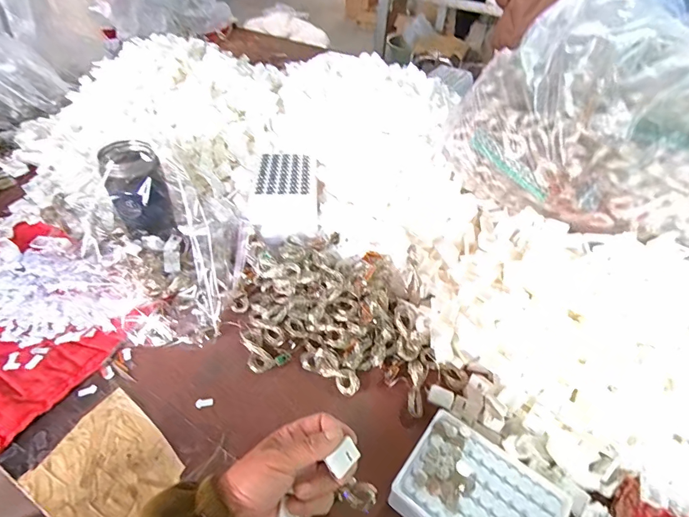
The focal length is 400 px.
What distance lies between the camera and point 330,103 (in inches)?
27.80

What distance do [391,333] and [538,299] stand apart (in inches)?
6.57

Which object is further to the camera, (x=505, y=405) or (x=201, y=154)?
(x=201, y=154)

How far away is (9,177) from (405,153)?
2.167 feet

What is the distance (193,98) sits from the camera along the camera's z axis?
67.9 cm

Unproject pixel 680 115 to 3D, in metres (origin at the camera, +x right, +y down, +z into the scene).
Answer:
(0.319, -0.136, 0.380)

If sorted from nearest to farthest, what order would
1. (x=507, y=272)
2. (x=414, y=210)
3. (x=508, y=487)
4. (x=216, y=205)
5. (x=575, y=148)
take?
(x=508, y=487)
(x=575, y=148)
(x=507, y=272)
(x=414, y=210)
(x=216, y=205)

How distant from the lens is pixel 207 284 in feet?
1.561

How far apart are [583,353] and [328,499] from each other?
0.951 feet

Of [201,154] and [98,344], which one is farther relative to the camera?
[201,154]

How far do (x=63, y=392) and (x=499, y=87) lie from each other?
600 mm

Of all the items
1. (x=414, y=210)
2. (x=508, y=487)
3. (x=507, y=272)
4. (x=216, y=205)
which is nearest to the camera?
(x=508, y=487)

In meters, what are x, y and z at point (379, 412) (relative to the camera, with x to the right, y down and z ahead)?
(0.038, 0.166, 0.430)

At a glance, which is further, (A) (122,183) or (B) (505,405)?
(A) (122,183)

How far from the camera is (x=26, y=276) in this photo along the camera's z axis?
519 mm

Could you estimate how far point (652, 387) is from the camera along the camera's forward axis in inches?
15.74

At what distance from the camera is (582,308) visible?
42.1cm

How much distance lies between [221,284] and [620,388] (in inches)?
18.03

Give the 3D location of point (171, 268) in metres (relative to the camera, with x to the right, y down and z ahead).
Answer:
(-0.222, 0.013, 0.509)

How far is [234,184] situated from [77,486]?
443 millimetres

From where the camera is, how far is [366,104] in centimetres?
67.2

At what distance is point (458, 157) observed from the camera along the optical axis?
0.516 meters

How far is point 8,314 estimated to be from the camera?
1.558ft
